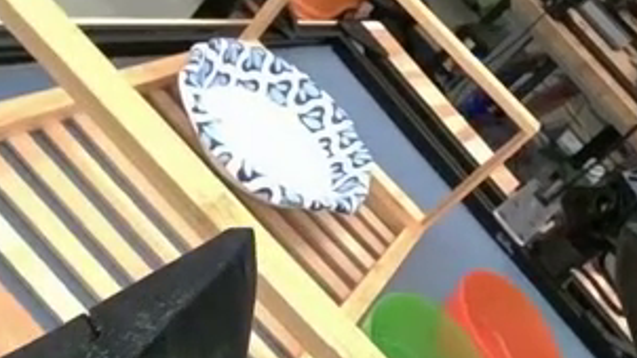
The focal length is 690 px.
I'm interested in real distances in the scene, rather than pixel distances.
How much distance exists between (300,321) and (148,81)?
13.74 inches

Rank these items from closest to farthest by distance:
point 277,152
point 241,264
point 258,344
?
point 241,264 → point 258,344 → point 277,152

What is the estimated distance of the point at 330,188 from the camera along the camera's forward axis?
573 millimetres

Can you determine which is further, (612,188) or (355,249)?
(612,188)

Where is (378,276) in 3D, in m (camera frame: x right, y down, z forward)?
(0.051, 0.081, 0.574)

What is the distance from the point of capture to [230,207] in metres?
0.264

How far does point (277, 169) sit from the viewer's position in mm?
547

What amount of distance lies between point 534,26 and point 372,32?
149.0 centimetres

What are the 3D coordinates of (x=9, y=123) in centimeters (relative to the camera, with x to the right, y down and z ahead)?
(-18.9, -3.5, 43.5)

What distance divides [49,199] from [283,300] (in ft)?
0.792

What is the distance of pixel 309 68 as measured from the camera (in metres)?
0.788

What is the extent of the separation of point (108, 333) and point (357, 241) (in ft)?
1.840

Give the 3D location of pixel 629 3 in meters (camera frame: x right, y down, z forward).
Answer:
(1.224, -0.692, 2.557)

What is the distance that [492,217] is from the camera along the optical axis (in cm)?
80.4

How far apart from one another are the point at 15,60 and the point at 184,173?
29.5 centimetres

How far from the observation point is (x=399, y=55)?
967 mm

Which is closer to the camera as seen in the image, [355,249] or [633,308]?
[633,308]

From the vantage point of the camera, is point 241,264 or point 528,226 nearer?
point 241,264

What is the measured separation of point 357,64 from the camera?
868 mm

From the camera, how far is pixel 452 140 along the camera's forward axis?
875 mm

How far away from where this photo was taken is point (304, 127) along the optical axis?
0.621 metres

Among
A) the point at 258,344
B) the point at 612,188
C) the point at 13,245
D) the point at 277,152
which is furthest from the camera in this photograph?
the point at 612,188

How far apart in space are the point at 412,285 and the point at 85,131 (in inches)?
12.37
